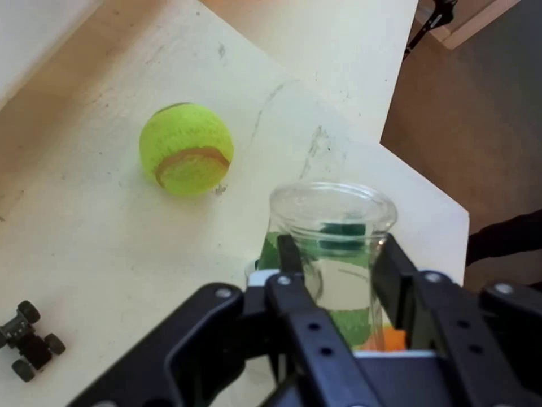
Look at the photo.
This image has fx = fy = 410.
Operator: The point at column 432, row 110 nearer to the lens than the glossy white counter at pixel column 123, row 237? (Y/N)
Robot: N
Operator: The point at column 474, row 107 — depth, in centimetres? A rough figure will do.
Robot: about 281 centimetres
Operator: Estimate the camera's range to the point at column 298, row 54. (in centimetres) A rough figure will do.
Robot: about 74 centimetres
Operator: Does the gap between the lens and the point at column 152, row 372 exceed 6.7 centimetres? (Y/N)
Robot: Y
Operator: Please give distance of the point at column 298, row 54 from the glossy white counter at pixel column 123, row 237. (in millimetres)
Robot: about 564 millimetres
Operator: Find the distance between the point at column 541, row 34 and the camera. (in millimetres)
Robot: about 3804 millimetres
